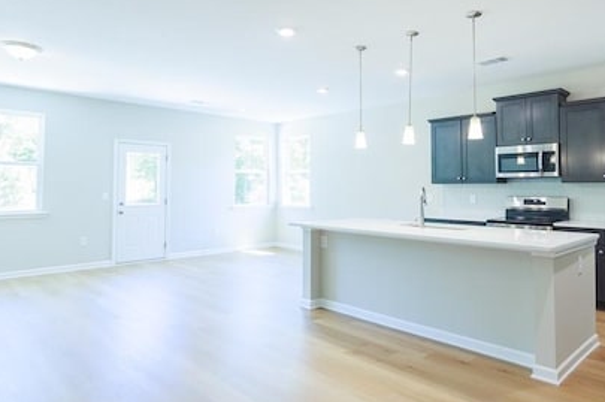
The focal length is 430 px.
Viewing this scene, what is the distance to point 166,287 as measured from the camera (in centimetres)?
563

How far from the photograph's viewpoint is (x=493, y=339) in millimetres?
3090

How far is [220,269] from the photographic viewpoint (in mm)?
6866

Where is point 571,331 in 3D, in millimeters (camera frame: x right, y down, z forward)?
(1931, 933, 2877)

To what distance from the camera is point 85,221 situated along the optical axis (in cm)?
703

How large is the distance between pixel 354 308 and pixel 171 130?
5329mm

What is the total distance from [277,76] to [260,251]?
160 inches

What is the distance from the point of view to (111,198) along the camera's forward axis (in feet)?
23.9

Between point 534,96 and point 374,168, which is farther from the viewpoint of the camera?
point 374,168

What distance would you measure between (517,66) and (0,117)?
22.6 feet

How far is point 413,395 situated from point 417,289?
1245mm

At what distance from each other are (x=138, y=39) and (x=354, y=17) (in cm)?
218

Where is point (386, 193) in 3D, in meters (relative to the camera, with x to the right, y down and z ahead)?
(1.45, -0.11, 7.27)

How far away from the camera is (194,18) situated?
3910mm

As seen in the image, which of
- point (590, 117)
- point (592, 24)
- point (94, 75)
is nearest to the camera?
point (592, 24)

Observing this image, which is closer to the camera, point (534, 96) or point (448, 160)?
point (534, 96)

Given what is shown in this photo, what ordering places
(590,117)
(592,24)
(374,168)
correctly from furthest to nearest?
(374,168), (590,117), (592,24)

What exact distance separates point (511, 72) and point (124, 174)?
6091 mm

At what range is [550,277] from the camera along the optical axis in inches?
105

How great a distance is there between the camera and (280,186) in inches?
379

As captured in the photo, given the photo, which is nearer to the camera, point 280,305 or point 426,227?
point 426,227

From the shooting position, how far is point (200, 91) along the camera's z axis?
6.68 meters

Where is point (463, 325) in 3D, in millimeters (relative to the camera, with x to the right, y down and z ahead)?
(1302, 1001, 3284)
